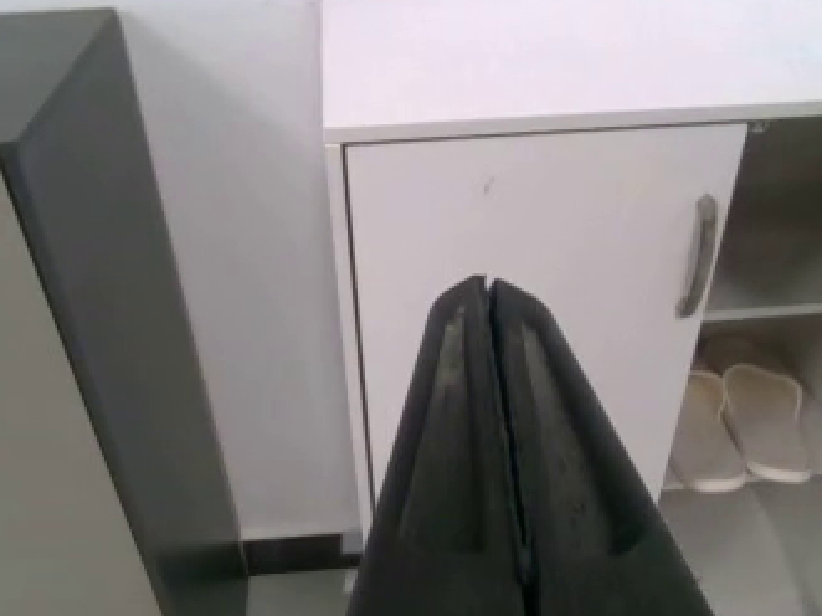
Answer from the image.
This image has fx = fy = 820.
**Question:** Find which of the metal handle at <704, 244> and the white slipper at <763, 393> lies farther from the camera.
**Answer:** the white slipper

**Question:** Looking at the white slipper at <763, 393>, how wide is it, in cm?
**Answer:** about 7 centimetres

